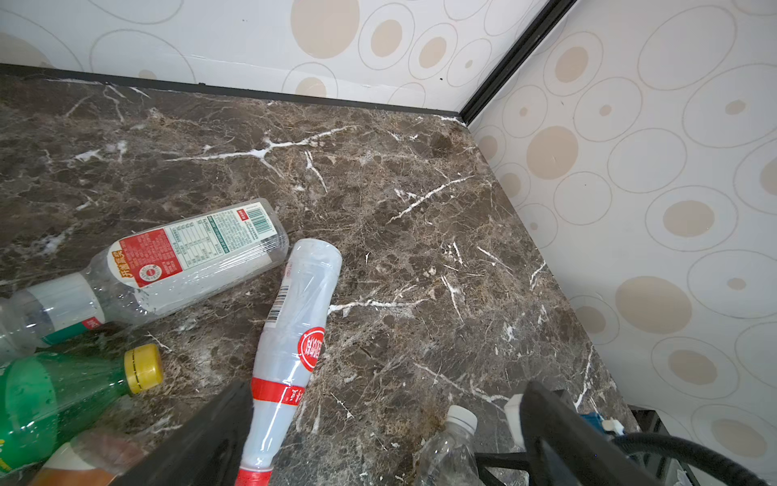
Q: the green bottle less than 10 inches from the end effector fingertips
A: Yep.
